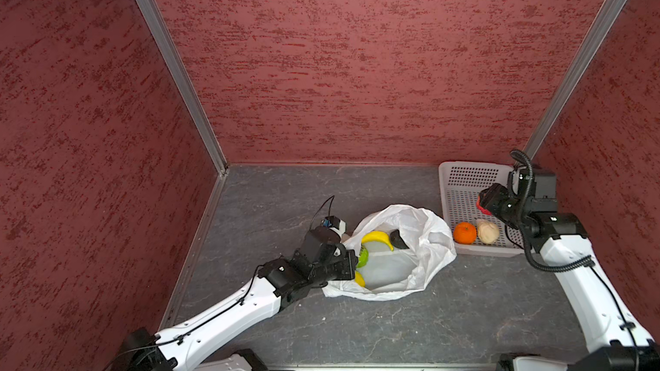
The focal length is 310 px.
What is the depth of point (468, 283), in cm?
93.7
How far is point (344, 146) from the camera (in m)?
1.198
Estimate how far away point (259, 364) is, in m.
0.669
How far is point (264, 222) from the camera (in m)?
1.056
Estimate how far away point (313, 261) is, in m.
0.595
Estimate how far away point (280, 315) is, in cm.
87.0
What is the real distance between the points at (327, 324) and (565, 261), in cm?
59.7
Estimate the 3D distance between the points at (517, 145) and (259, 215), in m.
0.998
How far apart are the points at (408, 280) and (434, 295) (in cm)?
14.3
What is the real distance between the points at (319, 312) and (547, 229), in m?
0.609
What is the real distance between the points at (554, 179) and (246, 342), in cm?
82.2
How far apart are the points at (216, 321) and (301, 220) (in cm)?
61.2
